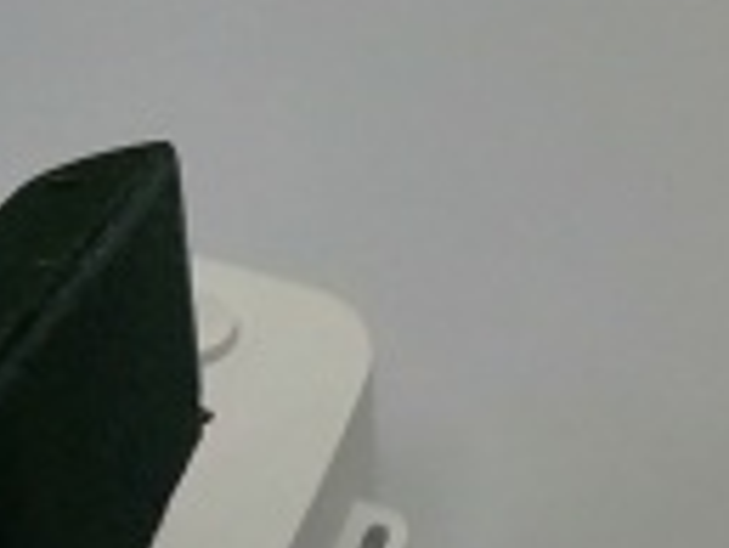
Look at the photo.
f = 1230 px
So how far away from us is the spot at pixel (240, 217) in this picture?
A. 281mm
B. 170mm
A
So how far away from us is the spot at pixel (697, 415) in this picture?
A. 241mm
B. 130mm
A
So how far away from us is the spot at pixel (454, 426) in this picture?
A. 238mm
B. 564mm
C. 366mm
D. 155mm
A
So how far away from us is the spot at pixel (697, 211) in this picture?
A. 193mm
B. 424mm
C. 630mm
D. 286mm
D
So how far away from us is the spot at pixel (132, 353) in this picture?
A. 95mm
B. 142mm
A
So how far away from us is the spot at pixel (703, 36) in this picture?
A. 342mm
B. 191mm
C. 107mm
A
